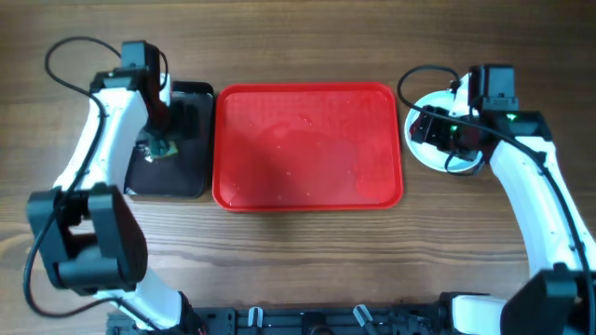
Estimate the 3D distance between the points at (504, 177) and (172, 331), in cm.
53.6
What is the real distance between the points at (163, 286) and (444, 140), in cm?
50.5
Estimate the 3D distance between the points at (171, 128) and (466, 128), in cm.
49.9
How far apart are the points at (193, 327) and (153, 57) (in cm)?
45.0
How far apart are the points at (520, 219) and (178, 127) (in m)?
0.565
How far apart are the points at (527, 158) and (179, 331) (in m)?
0.560
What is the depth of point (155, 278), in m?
0.604
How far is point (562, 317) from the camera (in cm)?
41.0
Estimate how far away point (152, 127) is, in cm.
72.1
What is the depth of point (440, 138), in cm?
71.7
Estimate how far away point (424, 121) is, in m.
0.731
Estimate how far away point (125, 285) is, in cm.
48.5
